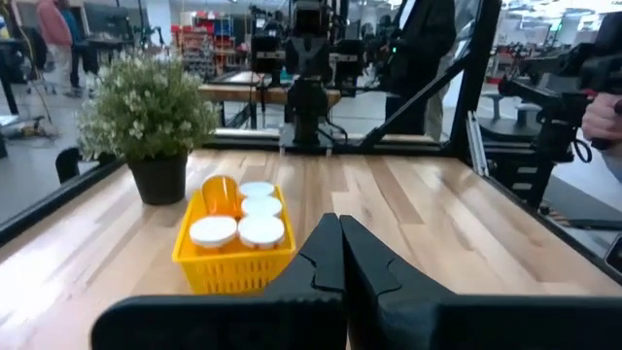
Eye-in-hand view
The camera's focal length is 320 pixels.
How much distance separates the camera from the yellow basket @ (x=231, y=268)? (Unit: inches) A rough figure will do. It's about 12in away.
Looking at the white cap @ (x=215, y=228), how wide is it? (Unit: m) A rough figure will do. Just about 0.04m.
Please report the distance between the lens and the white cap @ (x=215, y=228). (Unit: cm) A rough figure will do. That's 31cm.
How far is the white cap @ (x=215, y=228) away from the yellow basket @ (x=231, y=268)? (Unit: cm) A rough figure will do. Around 4cm.
